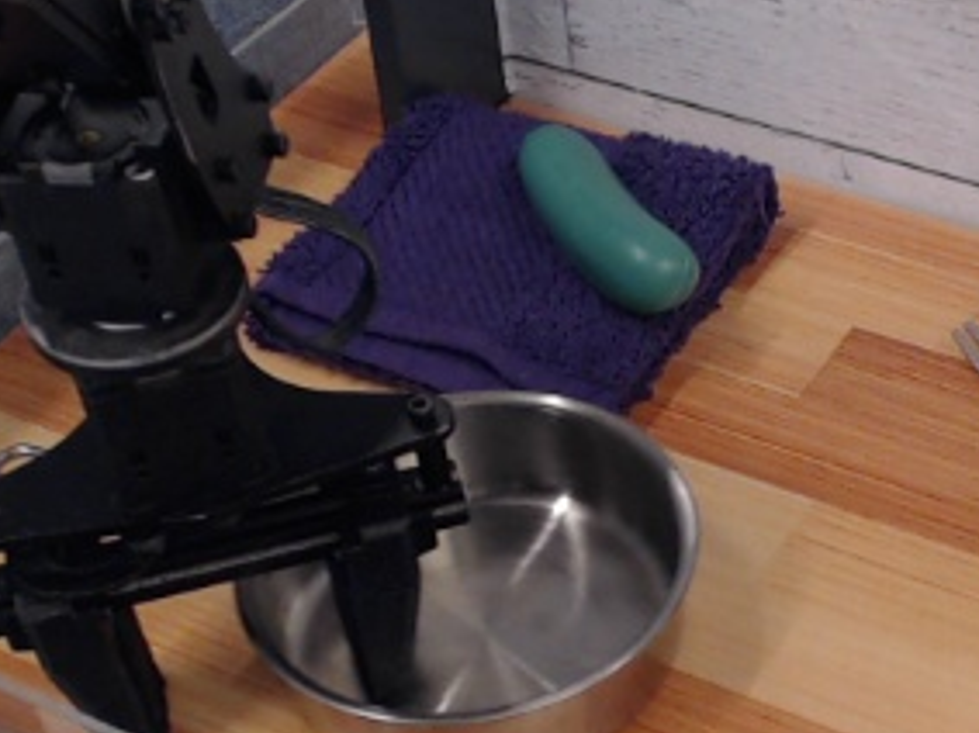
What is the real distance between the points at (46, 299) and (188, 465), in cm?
4.3
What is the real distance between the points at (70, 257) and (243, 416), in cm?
4.6
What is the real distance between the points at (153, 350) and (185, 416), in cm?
2.3
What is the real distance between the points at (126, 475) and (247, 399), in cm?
2.7
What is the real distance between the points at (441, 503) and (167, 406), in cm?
6.4
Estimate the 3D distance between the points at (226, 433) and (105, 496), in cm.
3.3
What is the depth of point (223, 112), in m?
0.36
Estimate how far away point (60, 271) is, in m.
0.37
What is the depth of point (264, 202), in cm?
38.4
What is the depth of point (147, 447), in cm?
39.3
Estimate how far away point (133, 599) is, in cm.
42.4
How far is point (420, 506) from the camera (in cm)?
43.2
